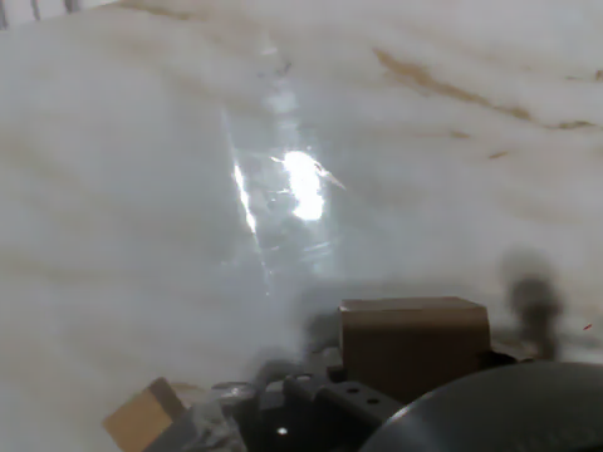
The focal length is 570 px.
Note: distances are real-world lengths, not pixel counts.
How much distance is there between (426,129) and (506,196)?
5.8cm

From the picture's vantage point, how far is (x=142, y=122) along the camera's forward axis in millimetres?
318

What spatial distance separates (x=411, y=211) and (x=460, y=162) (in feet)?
0.127

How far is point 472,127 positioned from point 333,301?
12.4 cm

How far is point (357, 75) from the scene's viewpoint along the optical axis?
0.318 metres

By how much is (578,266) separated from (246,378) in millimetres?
193

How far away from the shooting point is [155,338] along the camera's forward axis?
1.032 feet

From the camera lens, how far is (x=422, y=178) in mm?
316

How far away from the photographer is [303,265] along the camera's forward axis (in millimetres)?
315

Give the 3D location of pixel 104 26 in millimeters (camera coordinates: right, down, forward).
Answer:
(-109, -111, 320)

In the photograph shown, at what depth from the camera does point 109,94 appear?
1.047ft

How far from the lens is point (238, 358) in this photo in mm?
314

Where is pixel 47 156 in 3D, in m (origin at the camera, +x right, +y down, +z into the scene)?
(-0.141, -0.039, 0.318)

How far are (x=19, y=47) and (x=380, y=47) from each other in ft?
0.657

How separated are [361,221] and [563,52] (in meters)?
0.147

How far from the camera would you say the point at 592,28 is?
1.039 ft

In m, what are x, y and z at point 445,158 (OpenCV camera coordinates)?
(0.080, -0.037, 0.316)

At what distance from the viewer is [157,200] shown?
31.7 cm
